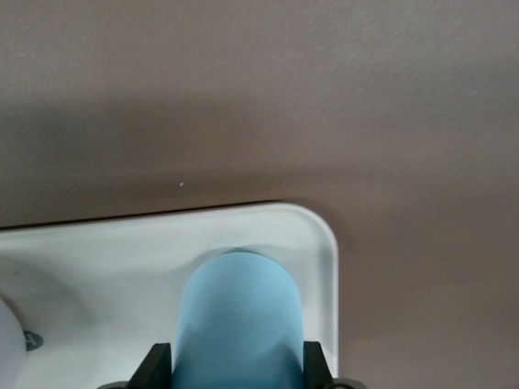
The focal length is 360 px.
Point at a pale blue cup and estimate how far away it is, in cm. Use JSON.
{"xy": [237, 385], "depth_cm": 12.2}
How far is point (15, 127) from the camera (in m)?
0.183
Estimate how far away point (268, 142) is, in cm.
19.5
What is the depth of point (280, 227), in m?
0.212
